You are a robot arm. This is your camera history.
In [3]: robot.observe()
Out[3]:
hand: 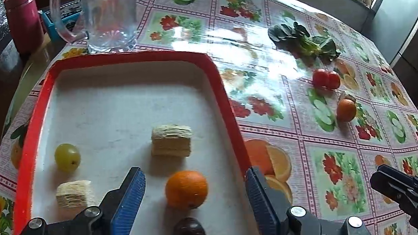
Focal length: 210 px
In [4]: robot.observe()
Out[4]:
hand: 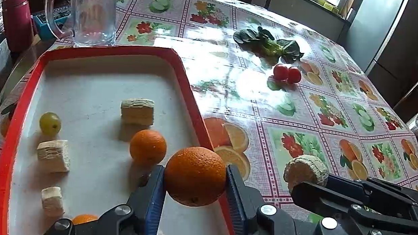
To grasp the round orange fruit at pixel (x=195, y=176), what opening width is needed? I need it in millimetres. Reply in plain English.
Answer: Approximately 33 millimeters.
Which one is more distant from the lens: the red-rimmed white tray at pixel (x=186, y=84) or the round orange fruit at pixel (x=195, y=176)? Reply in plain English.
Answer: That's the red-rimmed white tray.
